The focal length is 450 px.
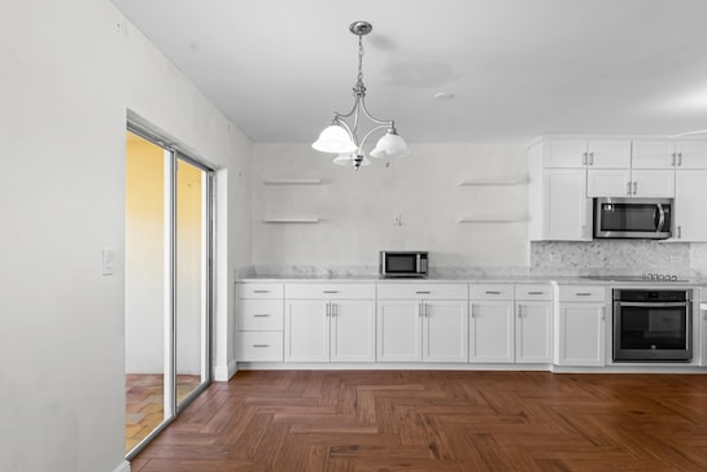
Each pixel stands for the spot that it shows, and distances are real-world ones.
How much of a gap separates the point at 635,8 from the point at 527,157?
3026 millimetres

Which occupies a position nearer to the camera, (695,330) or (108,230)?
(108,230)

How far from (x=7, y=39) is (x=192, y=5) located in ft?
2.94

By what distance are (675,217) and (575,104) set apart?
80.6 inches

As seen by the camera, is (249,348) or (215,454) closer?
(215,454)

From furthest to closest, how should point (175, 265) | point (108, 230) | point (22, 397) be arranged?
point (175, 265)
point (108, 230)
point (22, 397)

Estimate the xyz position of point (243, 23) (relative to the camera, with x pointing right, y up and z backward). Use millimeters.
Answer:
(-575, 1105, -2389)

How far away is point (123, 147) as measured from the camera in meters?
2.30

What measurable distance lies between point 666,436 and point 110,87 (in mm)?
3872

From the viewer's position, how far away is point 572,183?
477cm

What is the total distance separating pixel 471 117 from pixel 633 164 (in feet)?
6.56

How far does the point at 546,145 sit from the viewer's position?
4795 mm

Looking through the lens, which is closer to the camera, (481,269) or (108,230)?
(108,230)

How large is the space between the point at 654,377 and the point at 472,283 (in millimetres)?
1918

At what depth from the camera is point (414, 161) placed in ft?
17.0

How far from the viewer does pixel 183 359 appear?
354 centimetres

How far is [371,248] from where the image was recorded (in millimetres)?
5155

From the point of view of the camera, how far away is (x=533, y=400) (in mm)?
3660

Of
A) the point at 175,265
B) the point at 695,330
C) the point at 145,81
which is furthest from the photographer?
the point at 695,330

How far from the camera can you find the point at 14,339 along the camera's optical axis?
1558 millimetres

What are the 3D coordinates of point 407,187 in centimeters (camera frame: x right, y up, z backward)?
(62, 55, -517)

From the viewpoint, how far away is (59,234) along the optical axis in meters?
1.79

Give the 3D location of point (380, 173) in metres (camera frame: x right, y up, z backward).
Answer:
(0.31, 0.71, -5.16)
